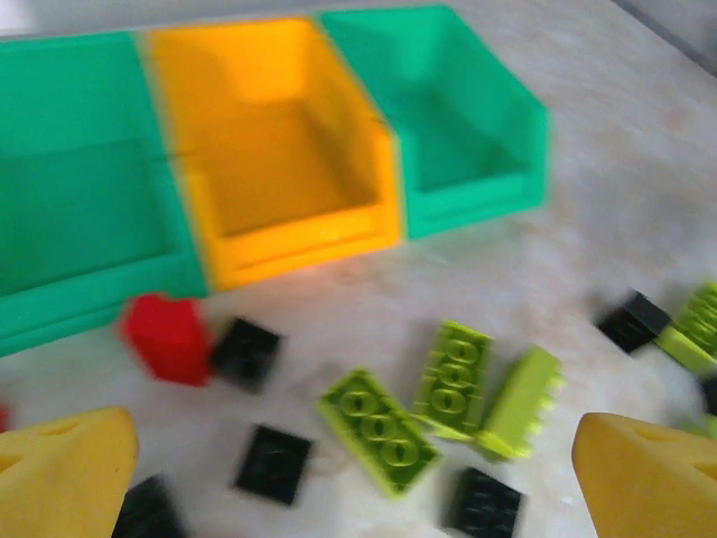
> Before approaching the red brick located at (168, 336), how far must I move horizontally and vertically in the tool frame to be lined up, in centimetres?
8.3 to the left and 4.0 down
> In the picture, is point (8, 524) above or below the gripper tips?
below
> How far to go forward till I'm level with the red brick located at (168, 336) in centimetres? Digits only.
9.4
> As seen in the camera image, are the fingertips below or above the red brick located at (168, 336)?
below
